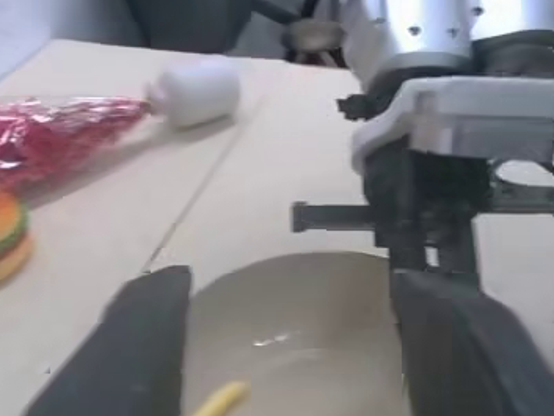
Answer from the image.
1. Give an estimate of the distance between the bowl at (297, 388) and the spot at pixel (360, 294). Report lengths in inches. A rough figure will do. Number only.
2
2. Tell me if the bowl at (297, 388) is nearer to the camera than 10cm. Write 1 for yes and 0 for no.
0
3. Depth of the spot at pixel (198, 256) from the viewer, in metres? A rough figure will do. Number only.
0.51
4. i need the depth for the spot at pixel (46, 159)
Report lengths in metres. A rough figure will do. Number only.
0.58
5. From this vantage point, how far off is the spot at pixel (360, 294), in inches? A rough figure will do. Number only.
10
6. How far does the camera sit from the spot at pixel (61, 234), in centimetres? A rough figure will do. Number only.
54
